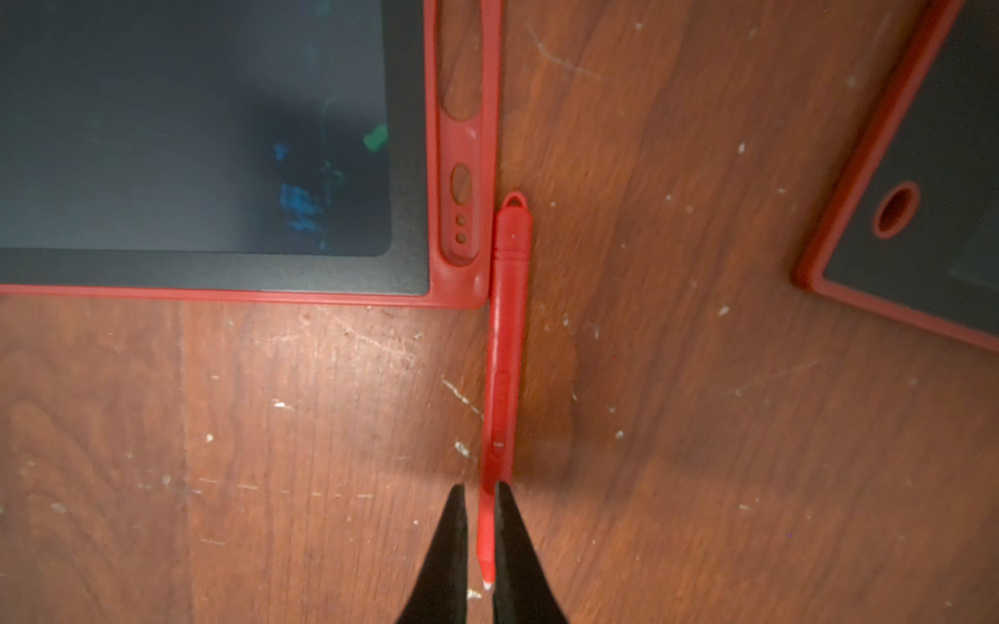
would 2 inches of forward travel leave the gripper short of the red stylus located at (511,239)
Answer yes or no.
No
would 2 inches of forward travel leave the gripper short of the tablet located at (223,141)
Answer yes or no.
No
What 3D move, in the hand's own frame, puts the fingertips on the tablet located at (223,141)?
61 millimeters left, 84 millimeters up and 24 millimeters forward
